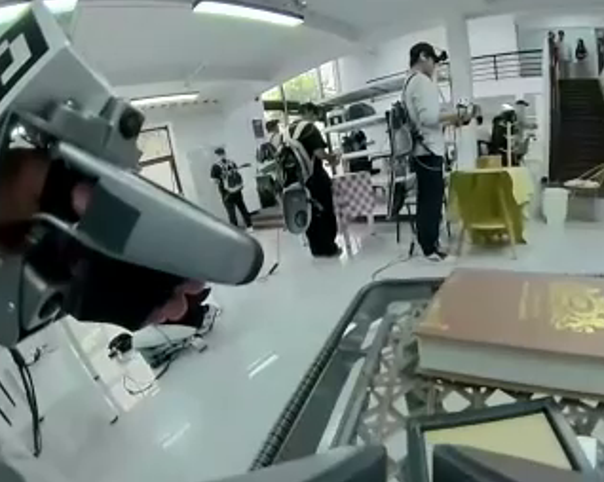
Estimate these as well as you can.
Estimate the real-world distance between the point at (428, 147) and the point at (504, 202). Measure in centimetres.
The straight-line distance between the point at (428, 147) and the point at (504, 202) is 69 cm.

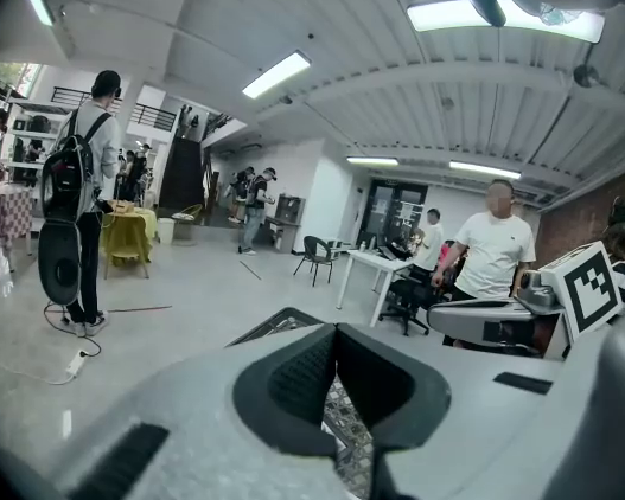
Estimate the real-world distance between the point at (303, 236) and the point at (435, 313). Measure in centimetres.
The straight-line distance between the point at (303, 236) and the point at (435, 313) is 397 cm.

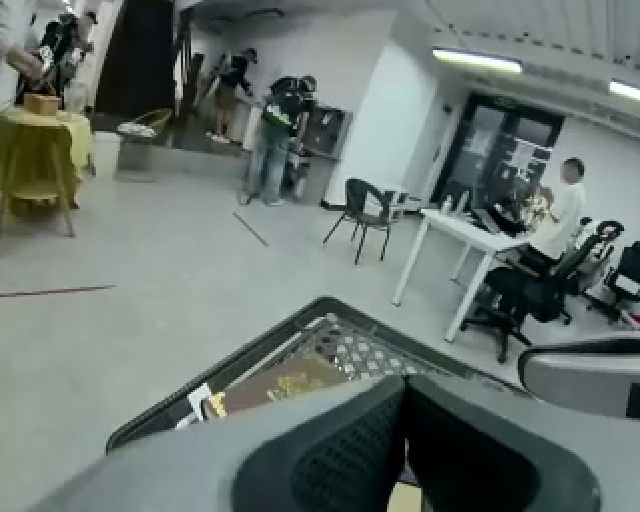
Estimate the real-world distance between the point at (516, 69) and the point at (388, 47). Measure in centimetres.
The straight-line distance between the point at (516, 69) and the point at (388, 47) is 164 cm.

